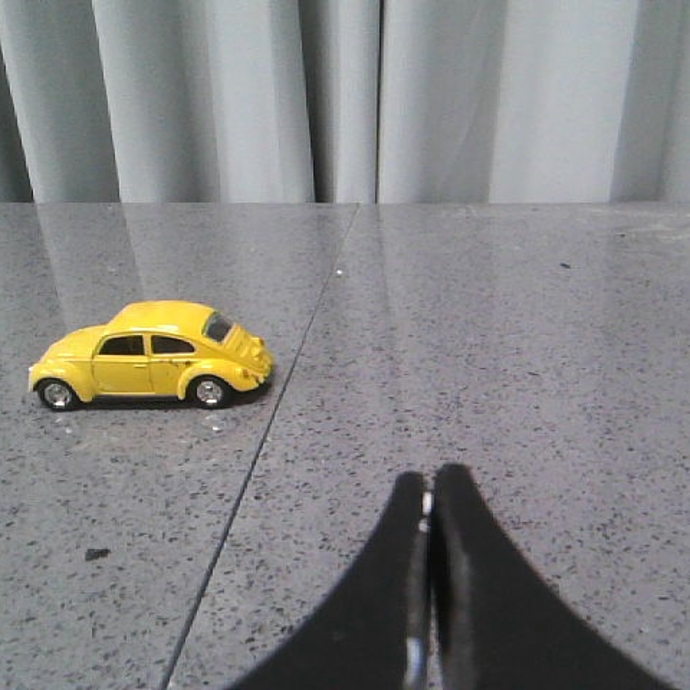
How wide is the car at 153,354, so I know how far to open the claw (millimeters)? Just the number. 48
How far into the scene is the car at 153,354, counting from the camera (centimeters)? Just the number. 31.9
